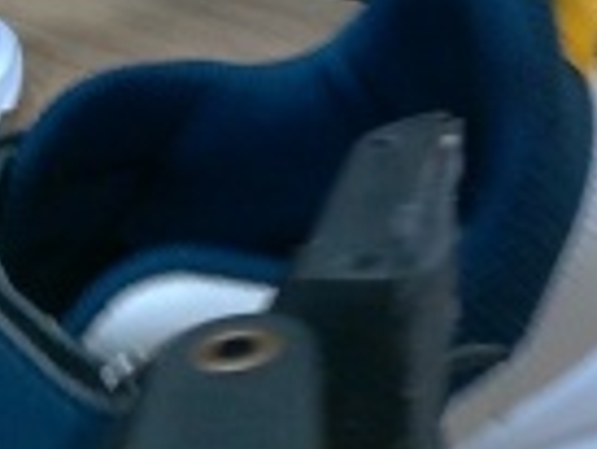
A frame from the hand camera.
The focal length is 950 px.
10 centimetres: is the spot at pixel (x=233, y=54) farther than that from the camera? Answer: yep
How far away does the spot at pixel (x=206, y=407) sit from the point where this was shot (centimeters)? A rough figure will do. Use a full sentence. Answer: From the lens, the spot at pixel (x=206, y=407) is about 7 centimetres away.
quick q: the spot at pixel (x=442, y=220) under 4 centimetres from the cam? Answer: nope
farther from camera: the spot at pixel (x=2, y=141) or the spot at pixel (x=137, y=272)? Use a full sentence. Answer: Given the spot at pixel (x=2, y=141) and the spot at pixel (x=137, y=272), the farther one from the lens is the spot at pixel (x=2, y=141).
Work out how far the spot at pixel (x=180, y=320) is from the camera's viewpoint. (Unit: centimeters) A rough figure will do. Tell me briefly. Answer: The spot at pixel (x=180, y=320) sits 13 centimetres from the camera.
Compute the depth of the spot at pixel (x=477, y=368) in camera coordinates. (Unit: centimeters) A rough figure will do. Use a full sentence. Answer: Looking through the camera, the spot at pixel (x=477, y=368) is about 15 centimetres away.
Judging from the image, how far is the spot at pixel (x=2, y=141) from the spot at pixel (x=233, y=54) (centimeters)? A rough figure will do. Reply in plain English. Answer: Straight-line distance, the spot at pixel (x=2, y=141) to the spot at pixel (x=233, y=54): 17 centimetres.
